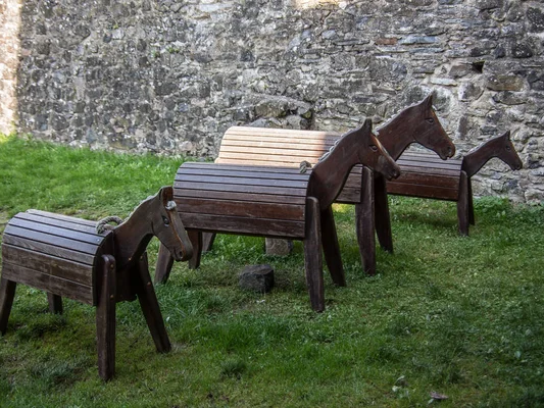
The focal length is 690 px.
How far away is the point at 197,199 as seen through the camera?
5.25 meters

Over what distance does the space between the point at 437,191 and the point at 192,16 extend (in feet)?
15.9

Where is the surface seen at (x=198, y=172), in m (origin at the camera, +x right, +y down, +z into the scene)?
(-0.57, -0.24, 5.37)

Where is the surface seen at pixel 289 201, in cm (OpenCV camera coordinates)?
(13, -2, 501)

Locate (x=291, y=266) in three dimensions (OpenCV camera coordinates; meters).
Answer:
(0.17, 0.56, 6.19)

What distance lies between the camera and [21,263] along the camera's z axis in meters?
4.43

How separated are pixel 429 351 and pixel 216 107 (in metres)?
6.36

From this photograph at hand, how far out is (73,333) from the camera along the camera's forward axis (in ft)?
15.9

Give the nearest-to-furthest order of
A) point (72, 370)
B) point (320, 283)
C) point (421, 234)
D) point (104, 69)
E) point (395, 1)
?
point (72, 370) < point (320, 283) < point (421, 234) < point (395, 1) < point (104, 69)

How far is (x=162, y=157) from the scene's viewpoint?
10.4 metres

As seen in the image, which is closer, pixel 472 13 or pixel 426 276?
pixel 426 276

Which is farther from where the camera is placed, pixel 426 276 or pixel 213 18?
pixel 213 18

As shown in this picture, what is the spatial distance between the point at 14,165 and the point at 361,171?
5881 millimetres

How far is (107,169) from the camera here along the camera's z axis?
9.75 metres

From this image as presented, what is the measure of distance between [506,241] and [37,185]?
5.84m

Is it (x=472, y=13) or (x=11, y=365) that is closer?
(x=11, y=365)

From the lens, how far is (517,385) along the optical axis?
3934 mm

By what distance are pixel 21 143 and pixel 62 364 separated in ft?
25.6

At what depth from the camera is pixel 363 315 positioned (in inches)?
200

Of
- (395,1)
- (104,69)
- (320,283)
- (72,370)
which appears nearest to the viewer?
(72,370)

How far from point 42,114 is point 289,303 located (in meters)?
7.73

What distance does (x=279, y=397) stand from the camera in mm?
3910

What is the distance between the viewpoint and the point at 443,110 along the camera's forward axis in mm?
8269
